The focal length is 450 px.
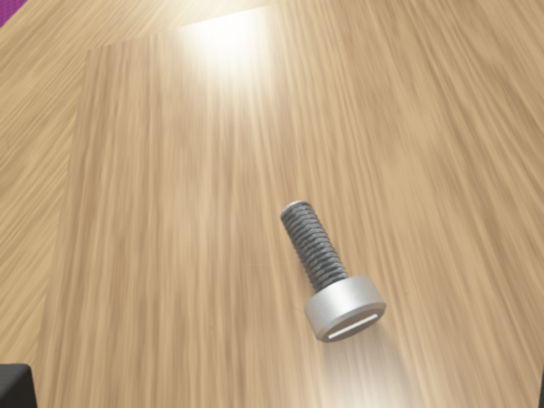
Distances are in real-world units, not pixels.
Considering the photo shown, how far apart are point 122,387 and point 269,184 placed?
117mm

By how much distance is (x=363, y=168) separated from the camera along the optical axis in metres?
0.228

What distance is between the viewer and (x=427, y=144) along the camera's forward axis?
227 mm

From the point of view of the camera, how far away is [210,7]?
32.2 cm

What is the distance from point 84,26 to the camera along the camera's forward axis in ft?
1.122

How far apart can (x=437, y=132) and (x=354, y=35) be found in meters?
0.089

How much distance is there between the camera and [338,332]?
0.581 ft

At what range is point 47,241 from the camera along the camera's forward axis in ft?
0.809

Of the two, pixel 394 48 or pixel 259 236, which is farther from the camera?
pixel 394 48

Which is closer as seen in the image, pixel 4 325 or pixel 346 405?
pixel 346 405

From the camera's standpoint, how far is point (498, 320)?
18.0cm

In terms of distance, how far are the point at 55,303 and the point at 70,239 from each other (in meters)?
0.035

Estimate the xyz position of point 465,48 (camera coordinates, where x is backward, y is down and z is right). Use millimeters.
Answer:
(-254, -87, 109)

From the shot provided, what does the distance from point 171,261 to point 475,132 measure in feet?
0.542

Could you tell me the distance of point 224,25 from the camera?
0.308 m

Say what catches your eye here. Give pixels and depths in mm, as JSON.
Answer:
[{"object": "bolt", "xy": [324, 269], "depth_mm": 182}]

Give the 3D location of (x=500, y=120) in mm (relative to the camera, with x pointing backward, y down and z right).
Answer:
(-226, -42, 115)

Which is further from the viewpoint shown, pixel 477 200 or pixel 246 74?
pixel 246 74
